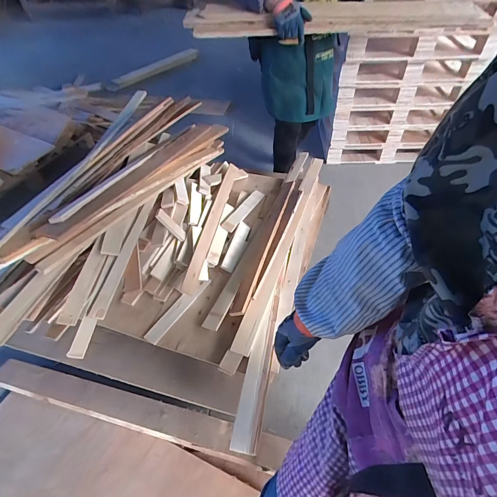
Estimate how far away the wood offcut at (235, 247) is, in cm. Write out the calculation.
Edges: (246, 224), (226, 271)
Actual span ~ 21.2 cm
Apparent span = sqrt((246 - 226)**2 + (271 - 224)**2) = 51 px
Focal length ~ 320 px
Distance = focal length * actual span / apparent span = 320 * 21.2 / 51 = 133.0 cm
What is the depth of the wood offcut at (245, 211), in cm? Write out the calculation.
Edges: (260, 192), (225, 229)
Actual span ~ 23.6 cm
Apparent span = sqrt((260 - 225)**2 + (229 - 192)**2) = 51 px
Distance = focal length * actual span / apparent span = 320 * 23.6 / 51 = 148.1 cm
